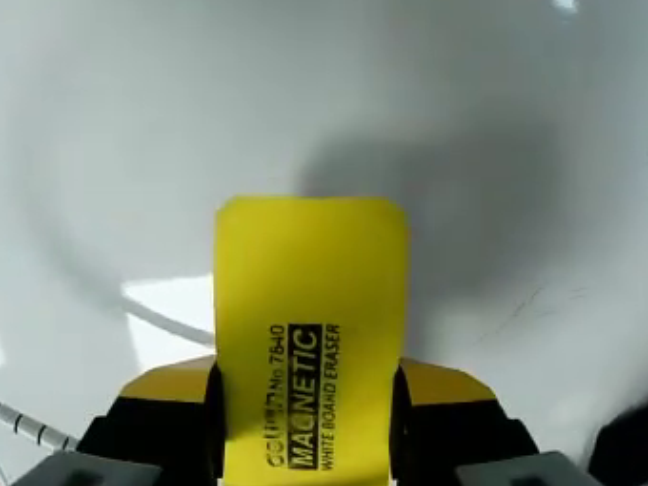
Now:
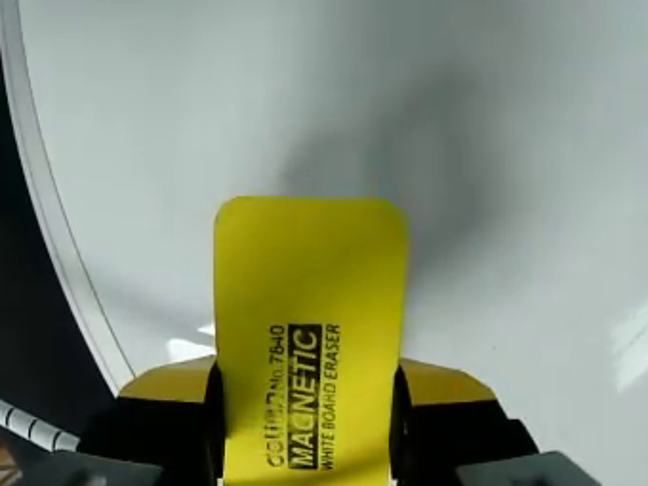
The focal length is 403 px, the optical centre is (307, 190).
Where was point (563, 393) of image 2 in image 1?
hidden
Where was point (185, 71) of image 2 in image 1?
[6, 31]
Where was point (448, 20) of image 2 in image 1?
[193, 6]
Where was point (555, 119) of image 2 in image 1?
[273, 126]
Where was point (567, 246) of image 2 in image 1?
hidden
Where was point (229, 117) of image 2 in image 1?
[13, 70]
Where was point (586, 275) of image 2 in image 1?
hidden
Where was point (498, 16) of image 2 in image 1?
[251, 5]
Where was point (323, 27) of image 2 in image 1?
[90, 7]
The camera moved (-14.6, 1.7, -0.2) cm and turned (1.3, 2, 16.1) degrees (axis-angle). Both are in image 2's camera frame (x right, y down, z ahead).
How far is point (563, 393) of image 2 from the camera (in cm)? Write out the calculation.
Same point in image 1: hidden, so can't triangulate
Estimated depth ≈ 16.0 cm
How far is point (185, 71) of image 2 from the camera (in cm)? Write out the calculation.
Same point in image 1: (6, 31)
Lens distortion: too large to triangulate
Estimated depth ≈ 16.9 cm
